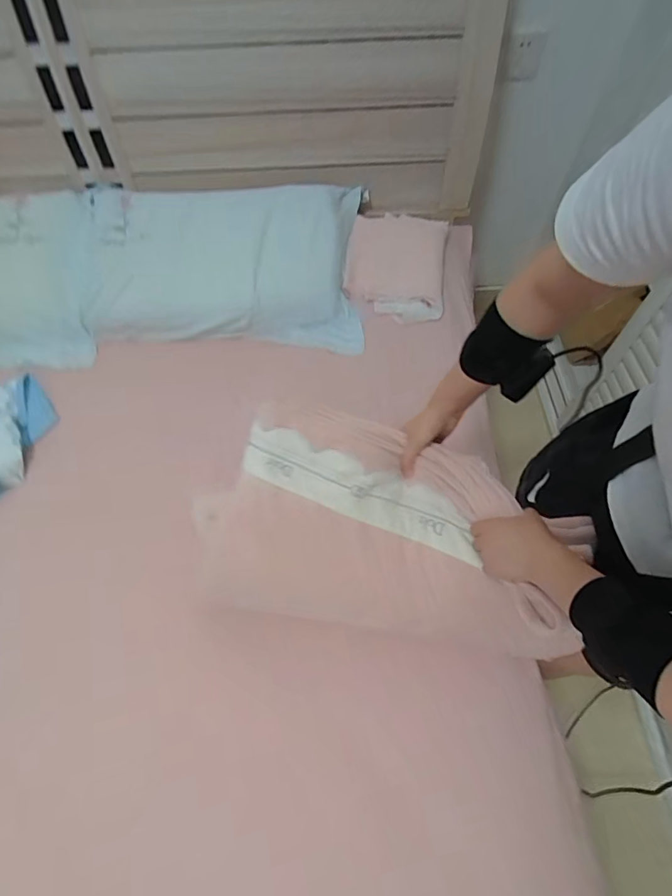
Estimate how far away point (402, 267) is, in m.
1.115
